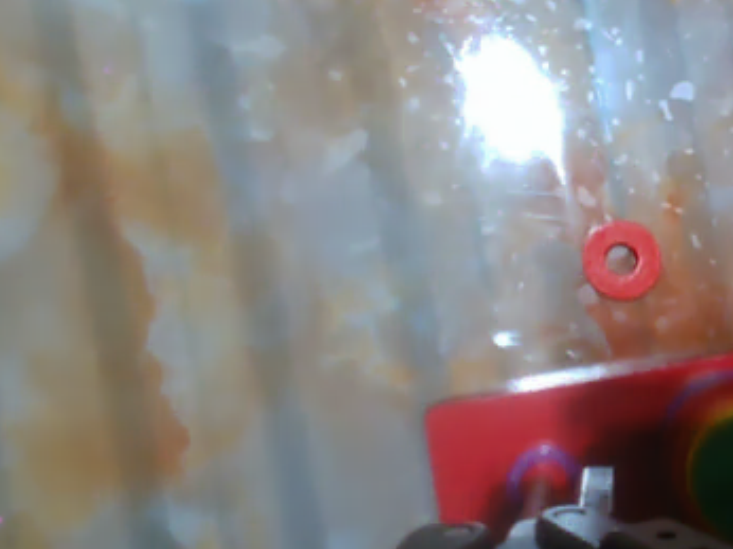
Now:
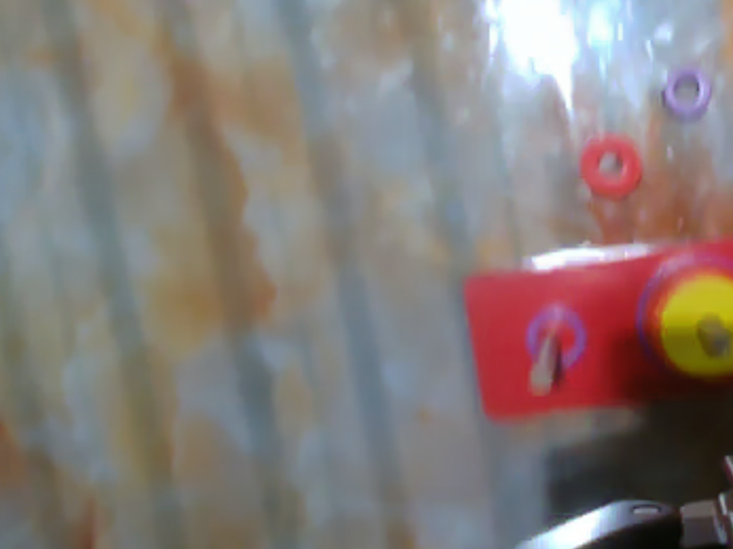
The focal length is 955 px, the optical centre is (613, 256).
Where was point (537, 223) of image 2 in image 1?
[527, 334]
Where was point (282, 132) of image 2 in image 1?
[198, 225]
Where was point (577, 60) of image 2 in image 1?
[575, 127]
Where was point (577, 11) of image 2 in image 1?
[575, 66]
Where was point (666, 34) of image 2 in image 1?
[686, 93]
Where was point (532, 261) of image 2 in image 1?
[520, 383]
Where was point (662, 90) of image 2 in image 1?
[683, 161]
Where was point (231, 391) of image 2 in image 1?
out of view
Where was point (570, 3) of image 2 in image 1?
[567, 55]
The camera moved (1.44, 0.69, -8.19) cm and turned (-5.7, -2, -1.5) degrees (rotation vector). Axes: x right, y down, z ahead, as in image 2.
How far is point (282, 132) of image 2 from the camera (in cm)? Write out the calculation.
Match in image 1: (198, 225)
Lens distortion: small
Corrected for the turn = (198, 225) rotated by (5.7, 2, 1.5) degrees = (236, 120)
Shift in x = 236 - 282 = -46 px
Pixels from centre = 236 - 613 = -377 px
Depth = (focal length * move right - pixels from centre * move ahead) / shift = (955 * 1.44 - (-377) * (-8.19)) / (-46) = (1375.2 - 3087.63) / (-46) = -1712.43 / (-46) = 37.2 cm
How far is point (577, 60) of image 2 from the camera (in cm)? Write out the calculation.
Match in image 1: (575, 127)
Lens distortion: small
Corrected for the turn = (575, 127) rotated by (5.7, 2, 1.5) degrees = (613, 28)
Shift in x = 613 - 577 = 36 px
Pixels from centre = 613 - 613 = 0 px
Depth = (focal length * move right - pixels from centre * move ahead) / shift = (955 * 1.44 - 0 * (-8.19)) / 36 = (1375.2 - 0) / 36 = 1375.2 / 36 = 38.2 cm
